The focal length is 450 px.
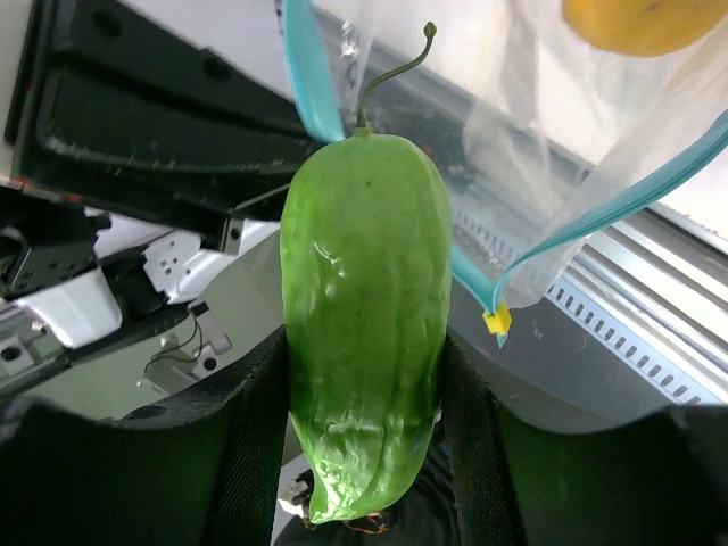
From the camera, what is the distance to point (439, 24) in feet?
1.266

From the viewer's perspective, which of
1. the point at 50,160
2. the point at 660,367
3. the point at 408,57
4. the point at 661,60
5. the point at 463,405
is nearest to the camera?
the point at 463,405

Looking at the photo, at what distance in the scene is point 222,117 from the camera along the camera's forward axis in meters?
0.156

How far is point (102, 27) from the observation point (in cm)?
13.4

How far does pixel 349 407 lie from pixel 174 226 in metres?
0.112

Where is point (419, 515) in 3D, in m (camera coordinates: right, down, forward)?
(0.103, 0.489, 0.902)

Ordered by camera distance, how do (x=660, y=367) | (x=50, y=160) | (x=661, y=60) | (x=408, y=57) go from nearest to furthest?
(x=50, y=160) < (x=661, y=60) < (x=660, y=367) < (x=408, y=57)

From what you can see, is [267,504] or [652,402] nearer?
[267,504]

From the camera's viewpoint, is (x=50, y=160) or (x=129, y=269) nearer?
(x=50, y=160)

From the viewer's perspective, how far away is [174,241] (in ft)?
1.537

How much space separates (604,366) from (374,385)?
1.300 feet

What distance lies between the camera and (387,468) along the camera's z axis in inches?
5.05

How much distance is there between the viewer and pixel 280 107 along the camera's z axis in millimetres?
160

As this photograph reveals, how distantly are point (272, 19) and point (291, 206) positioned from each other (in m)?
0.655

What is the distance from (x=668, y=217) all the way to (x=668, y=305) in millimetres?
76

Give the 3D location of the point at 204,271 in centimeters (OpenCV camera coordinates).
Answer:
(-18.0, -0.6, 48.6)

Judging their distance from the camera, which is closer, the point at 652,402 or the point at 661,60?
the point at 661,60

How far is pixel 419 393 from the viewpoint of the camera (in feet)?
0.411

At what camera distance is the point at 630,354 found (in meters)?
0.397

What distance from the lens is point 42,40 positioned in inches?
5.16

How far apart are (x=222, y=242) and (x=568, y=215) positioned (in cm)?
28.5

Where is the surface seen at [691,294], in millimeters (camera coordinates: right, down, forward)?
(231, 13, 316)

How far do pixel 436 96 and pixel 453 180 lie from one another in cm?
8.9
